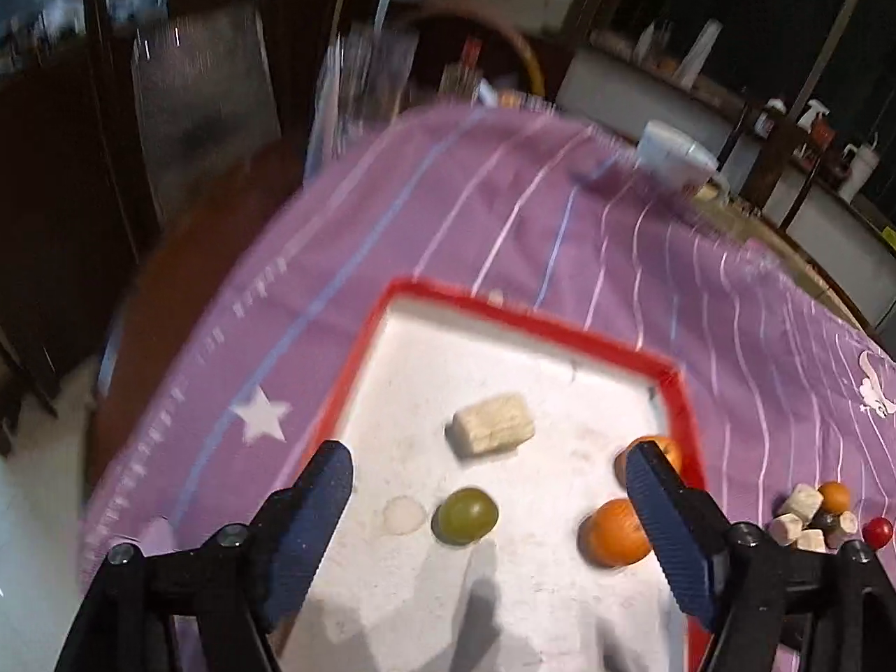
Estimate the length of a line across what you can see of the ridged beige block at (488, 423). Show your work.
Actual size: about 3.1 cm
Edges: (481, 399), (498, 455)
Apparent size = sqrt((498 - 481)^2 + (455 - 399)^2) = 59 px
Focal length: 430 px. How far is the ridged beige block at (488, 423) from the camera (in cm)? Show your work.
Depth = focal length * actual size / apparent size = 430 * 3.1 / 59 = 22.6 cm
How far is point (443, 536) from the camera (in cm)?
18.7
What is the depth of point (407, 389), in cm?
23.9
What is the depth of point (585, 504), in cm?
22.3
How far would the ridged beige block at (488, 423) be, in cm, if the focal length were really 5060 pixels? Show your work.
Depth = focal length * actual size / apparent size = 5060 * 3.1 / 59 = 265.9 cm
